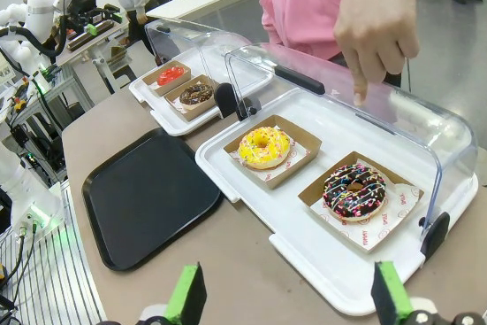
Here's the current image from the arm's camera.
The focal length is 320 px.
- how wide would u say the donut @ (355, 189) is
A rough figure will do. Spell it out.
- ninety millimetres
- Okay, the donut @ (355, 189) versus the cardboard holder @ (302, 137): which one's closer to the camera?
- the donut
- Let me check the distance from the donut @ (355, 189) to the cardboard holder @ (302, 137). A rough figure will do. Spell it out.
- one hundred seventy-one millimetres
